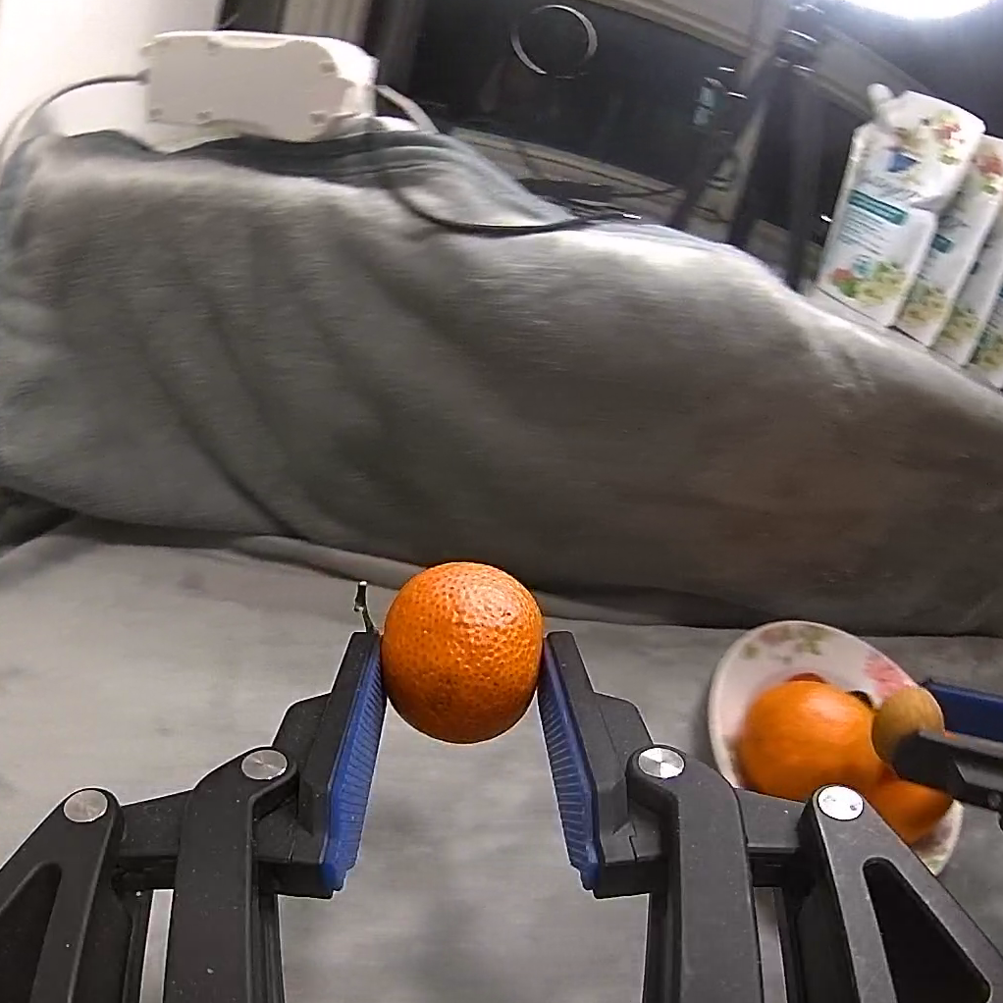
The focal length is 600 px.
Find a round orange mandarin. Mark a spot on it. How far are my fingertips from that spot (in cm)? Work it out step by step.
Where the fingertips would meet: pixel (460, 650), depth ≈ 13.1 cm
Round orange mandarin: pixel (460, 648), depth ≈ 10.5 cm
Ahead = object depth - fingertip depth = 10.5 - 13.1 = -2.6 cm
Right of the fingertips ≈ 0.0 cm
Down from the fingertips ≈ -0.7 cm
Straight-line distance = √(ahead² + right² + down²) = √((-2.6)² + 0.0² + (-0.7)²) = 2.7 cm
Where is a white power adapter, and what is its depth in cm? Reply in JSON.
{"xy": [258, 87], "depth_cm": 22.1}
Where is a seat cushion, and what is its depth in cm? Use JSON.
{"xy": [131, 707], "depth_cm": 22.5}
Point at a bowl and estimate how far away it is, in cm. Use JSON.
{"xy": [768, 657], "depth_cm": 30.1}
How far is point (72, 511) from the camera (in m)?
0.293
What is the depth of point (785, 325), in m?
0.249
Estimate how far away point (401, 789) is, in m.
0.229
